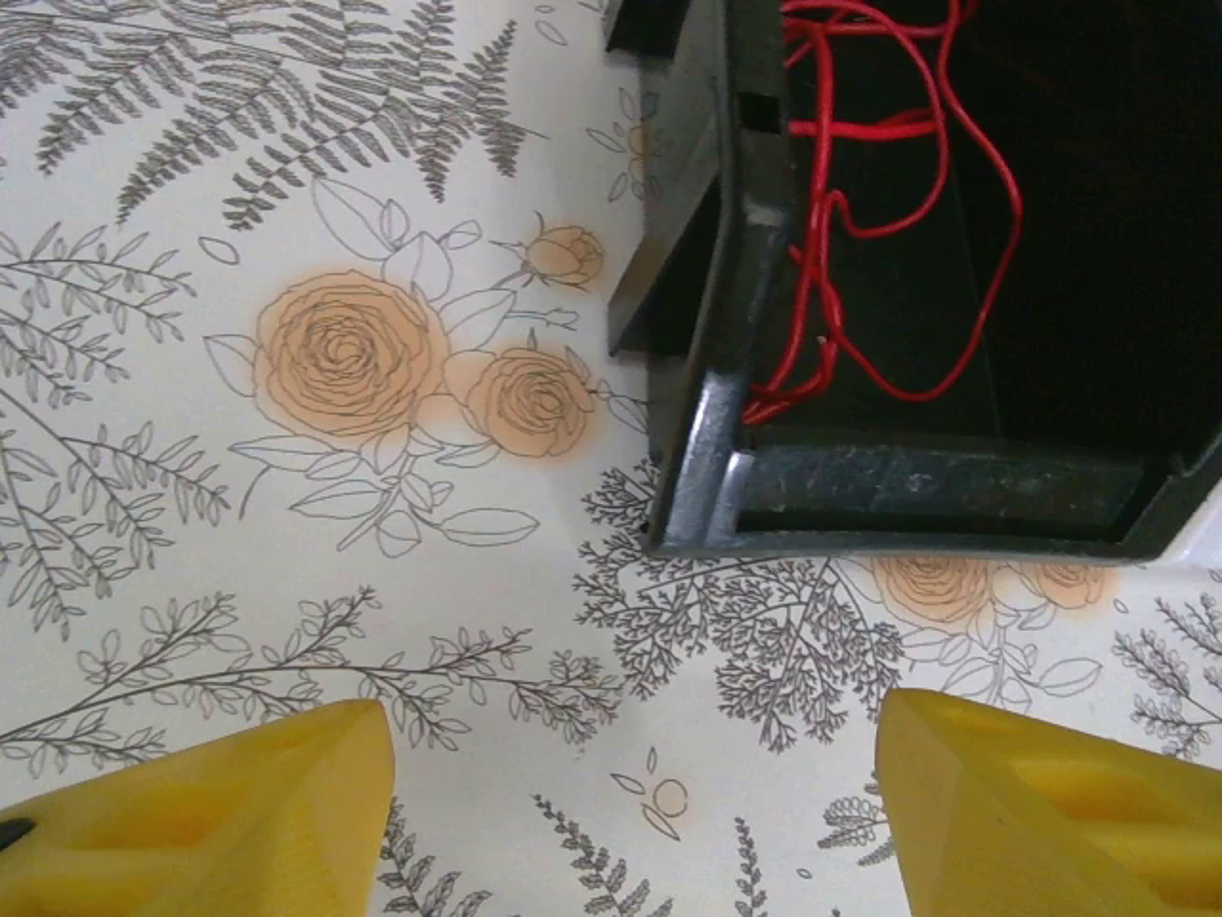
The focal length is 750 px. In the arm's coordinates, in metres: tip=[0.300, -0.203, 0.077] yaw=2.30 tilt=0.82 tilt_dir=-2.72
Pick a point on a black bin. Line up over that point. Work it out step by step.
Black bin: pixel (917, 490)
Spot straight below the gripper: (537, 722)
Offset right in the image ≈ 0.066 m
Offset up in the image ≈ 0.042 m
Image right, in the arm's axes = (cos(yaw), sin(yaw)) = (cos(2.30), sin(2.30)) = (-0.666, 0.746)
Image up, in the arm's axes = (-sin(yaw), cos(yaw)) = (-0.746, -0.666)
Move = offset right × image right + offset up × image up = 0.066 × (-0.666, 0.746) + 0.042 × (-0.746, -0.666) = (-0.075, 0.021) m
Target = tip + move = (0.300, -0.203) + (-0.075, 0.021) = (0.225, -0.182) m
Distance to move = √((-0.075)² + 0.021²) = 0.078 m
Lined up before the move (within 0.02 m)? 0.078 ≥ 0.02, so no
